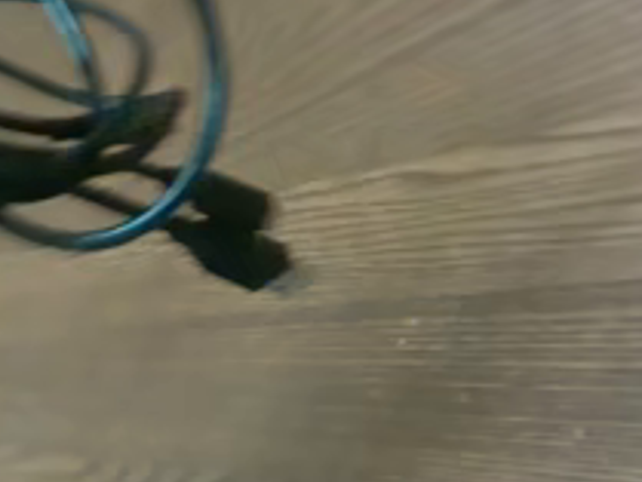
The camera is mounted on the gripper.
Relative to the camera, the spot at pixel (413, 127) sits at a depth of 53.3 cm.
Between the spot at pixel (13, 345) and the spot at pixel (407, 351), the one that lies farther from the camera is the spot at pixel (13, 345).
Comparing the spot at pixel (216, 458) with the spot at pixel (631, 262), the nearer to the camera is the spot at pixel (631, 262).
In camera coordinates, the spot at pixel (422, 415) has a depth of 46.7 cm.
The estimated depth of the spot at pixel (179, 4) from the camera is 75.0 cm.
